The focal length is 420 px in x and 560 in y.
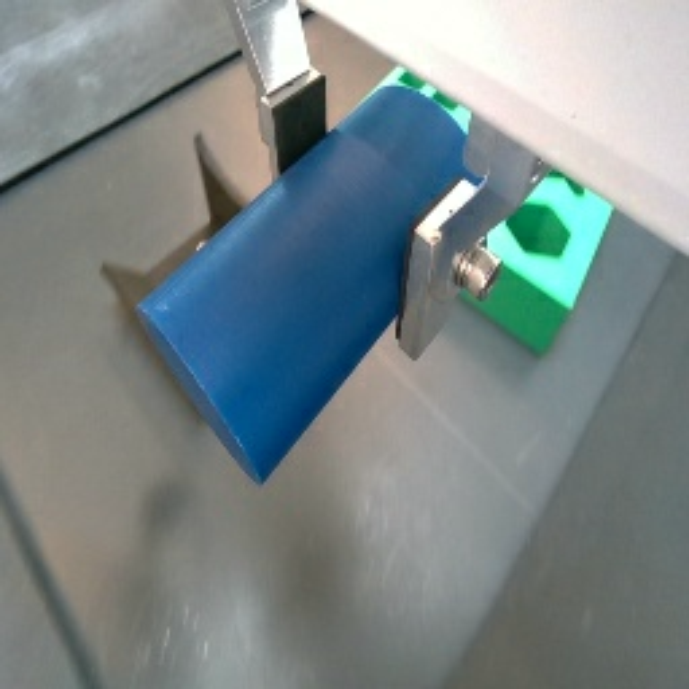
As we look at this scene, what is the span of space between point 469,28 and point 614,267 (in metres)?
0.405

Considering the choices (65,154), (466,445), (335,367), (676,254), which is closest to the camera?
(335,367)

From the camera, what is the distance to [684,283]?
36.4 centimetres

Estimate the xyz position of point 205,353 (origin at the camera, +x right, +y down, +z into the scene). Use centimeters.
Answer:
(-3.2, 0.2, 10.1)

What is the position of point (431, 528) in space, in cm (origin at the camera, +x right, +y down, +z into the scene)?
(6.4, 9.4, 28.3)

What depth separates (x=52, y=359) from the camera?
331 mm

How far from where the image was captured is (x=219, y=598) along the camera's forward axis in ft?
0.854

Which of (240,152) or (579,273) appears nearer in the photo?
(579,273)

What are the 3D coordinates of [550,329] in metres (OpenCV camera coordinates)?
(0.167, -0.009, 0.326)

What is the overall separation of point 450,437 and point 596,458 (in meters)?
0.098

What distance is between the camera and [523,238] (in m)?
0.376

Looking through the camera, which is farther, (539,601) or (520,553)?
(520,553)

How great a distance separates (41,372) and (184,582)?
177 millimetres

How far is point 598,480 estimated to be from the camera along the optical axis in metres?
0.275

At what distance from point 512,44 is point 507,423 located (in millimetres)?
289

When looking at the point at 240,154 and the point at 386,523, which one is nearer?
the point at 386,523

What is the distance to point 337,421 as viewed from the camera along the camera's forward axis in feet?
1.034

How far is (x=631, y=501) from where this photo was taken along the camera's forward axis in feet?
0.823

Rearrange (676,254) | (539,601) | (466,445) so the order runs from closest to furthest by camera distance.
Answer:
(539,601) < (466,445) < (676,254)

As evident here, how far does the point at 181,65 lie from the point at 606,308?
488 millimetres

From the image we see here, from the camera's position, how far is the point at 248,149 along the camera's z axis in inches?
17.66

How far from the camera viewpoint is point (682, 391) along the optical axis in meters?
0.286
